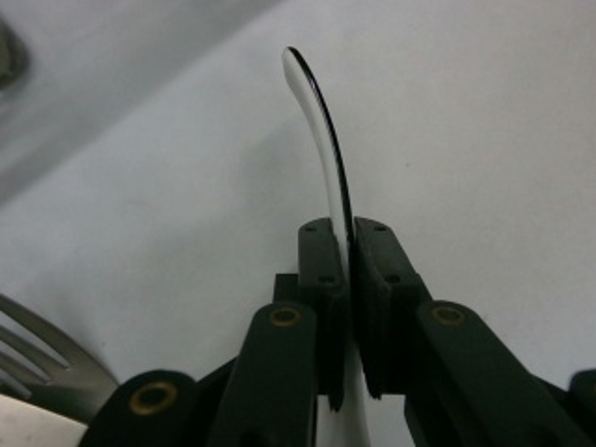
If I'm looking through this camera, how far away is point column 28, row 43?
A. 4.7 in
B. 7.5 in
A

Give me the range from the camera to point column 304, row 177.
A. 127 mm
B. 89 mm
A

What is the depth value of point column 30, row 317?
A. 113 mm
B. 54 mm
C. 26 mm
A

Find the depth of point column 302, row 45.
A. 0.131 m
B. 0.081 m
A

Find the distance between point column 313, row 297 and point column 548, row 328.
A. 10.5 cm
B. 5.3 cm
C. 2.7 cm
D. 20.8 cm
A

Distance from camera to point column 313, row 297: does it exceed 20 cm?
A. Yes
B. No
B

